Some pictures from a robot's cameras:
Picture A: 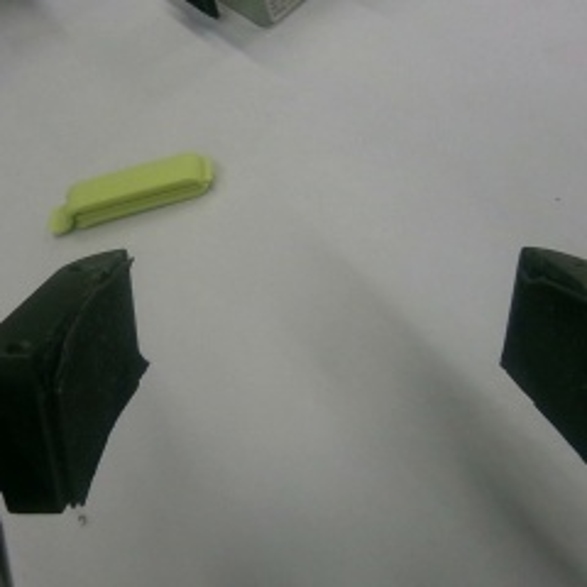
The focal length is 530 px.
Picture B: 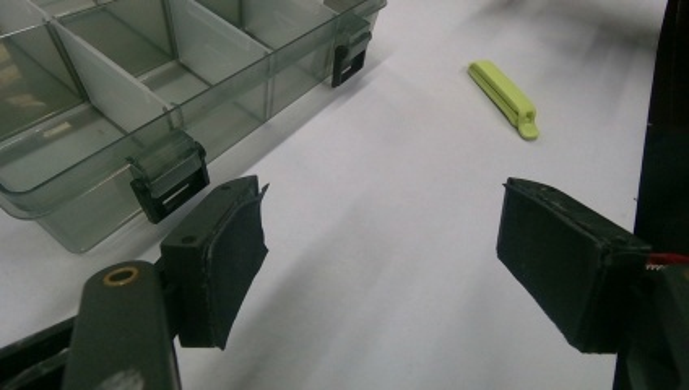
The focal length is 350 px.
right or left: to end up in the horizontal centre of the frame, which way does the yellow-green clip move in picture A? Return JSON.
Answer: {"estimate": "right"}
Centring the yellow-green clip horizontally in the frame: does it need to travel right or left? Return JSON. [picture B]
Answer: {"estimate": "left"}
